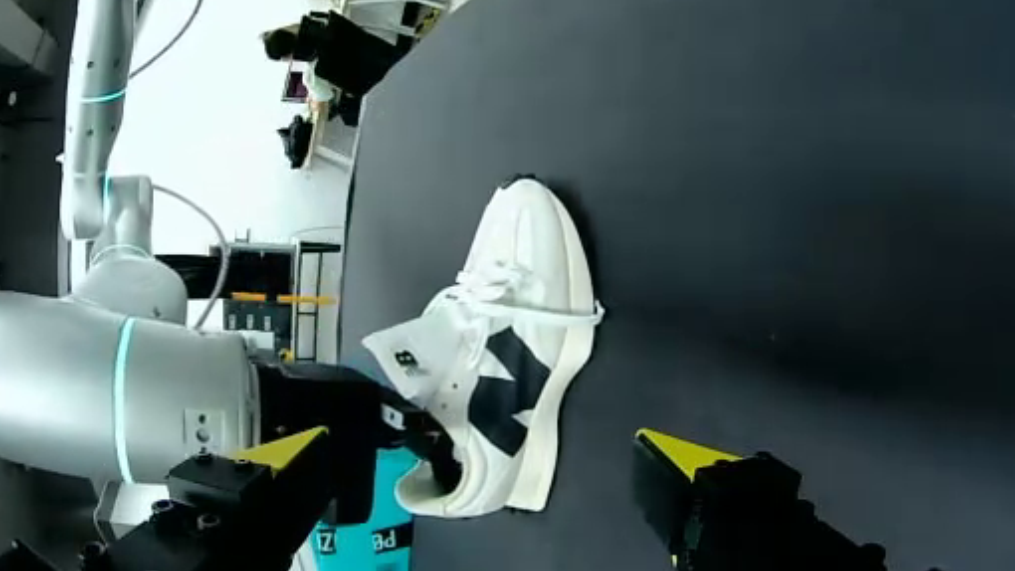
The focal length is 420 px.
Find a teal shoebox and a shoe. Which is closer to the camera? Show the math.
Teal shoebox: pixel (361, 556), depth ≈ 55.5 cm
Shoe: pixel (490, 359), depth ≈ 29.0 cm
Depths: 29.0 < 55.5
Closer: shoe
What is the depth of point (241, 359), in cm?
20.1
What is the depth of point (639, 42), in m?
0.269
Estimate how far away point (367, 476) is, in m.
0.243
